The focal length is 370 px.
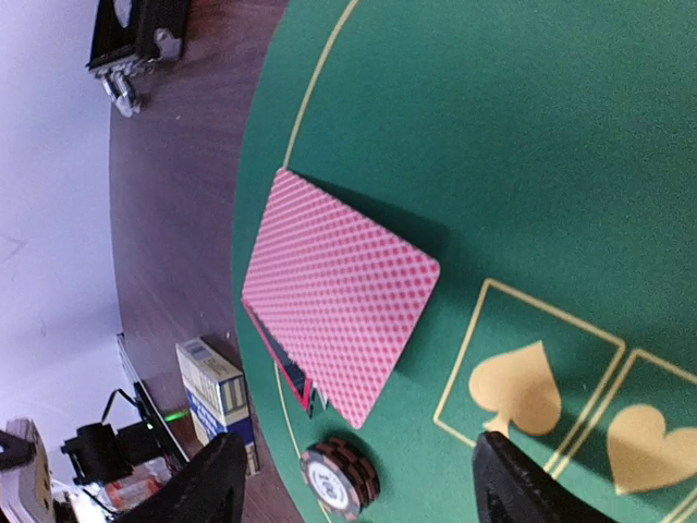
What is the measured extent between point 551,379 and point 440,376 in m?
0.037

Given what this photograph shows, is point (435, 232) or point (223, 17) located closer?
point (435, 232)

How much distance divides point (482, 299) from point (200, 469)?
0.085 metres

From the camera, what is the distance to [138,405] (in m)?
0.495

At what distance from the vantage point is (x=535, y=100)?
0.257ft

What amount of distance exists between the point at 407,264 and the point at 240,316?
0.127m

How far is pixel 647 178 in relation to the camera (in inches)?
2.50

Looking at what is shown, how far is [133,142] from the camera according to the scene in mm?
316

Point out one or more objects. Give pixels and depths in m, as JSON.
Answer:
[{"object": "green mat", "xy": [566, 153], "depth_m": 0.076}, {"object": "brown striped chip", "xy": [340, 476], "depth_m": 0.139}]

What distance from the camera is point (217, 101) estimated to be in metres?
0.185

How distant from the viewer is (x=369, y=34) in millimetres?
107

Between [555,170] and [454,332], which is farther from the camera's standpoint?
[454,332]

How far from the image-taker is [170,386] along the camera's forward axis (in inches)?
14.24

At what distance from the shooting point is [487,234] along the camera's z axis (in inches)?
3.74

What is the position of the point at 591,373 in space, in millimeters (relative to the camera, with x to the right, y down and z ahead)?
(62, 30, 79)

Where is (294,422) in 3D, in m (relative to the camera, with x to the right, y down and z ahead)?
(-0.031, 0.086, 0.180)

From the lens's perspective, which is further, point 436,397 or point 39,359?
point 39,359

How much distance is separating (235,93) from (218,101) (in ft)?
0.067
